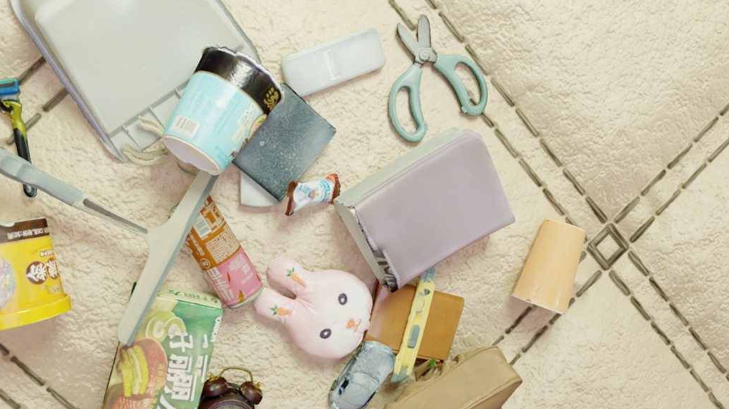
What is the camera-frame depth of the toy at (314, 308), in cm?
86.7
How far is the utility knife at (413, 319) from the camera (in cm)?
89.1
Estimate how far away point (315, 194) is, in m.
0.824
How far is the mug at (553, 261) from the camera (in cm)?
92.7
